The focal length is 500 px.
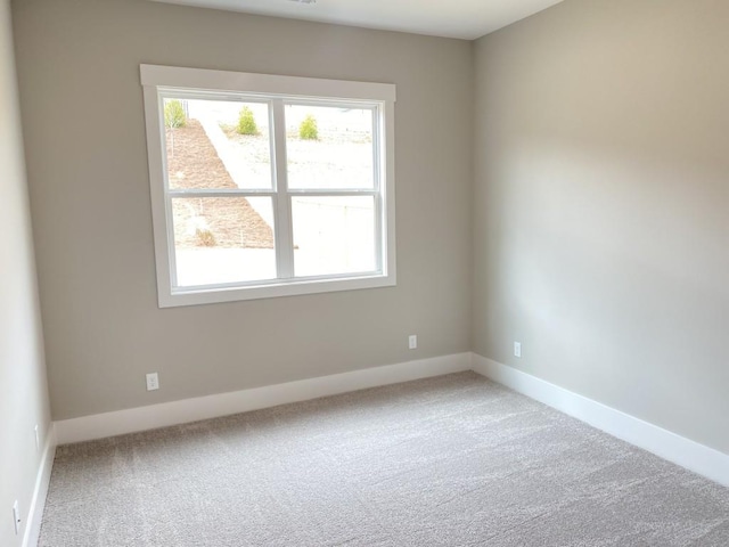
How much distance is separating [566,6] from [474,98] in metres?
1.05

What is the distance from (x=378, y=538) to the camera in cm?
223

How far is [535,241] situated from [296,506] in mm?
2471

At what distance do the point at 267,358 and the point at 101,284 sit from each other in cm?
123

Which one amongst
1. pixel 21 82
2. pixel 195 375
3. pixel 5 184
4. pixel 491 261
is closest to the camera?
pixel 5 184

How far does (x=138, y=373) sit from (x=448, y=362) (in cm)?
249

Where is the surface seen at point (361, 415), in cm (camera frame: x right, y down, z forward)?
(-2, 101, 358)

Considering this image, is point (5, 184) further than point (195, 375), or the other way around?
point (195, 375)

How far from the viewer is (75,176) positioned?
123 inches

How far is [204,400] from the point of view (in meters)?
3.57

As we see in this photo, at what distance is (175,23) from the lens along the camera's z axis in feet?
10.7

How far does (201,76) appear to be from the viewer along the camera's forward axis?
334cm

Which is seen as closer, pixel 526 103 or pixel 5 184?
pixel 5 184

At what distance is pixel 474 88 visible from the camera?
13.9 feet

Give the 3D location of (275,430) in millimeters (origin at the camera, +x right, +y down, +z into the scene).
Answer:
(-598, 1048, 3365)

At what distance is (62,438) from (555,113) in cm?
391

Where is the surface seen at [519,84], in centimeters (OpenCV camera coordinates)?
(116, -141, 376)

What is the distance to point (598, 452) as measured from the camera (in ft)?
9.76

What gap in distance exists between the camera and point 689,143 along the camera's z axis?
2.66 metres

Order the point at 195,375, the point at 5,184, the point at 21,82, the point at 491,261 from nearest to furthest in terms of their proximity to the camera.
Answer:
the point at 5,184 → the point at 21,82 → the point at 195,375 → the point at 491,261

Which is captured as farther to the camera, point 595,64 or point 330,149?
point 330,149

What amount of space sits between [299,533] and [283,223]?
2154 mm

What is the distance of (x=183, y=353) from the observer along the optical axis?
3.50 meters
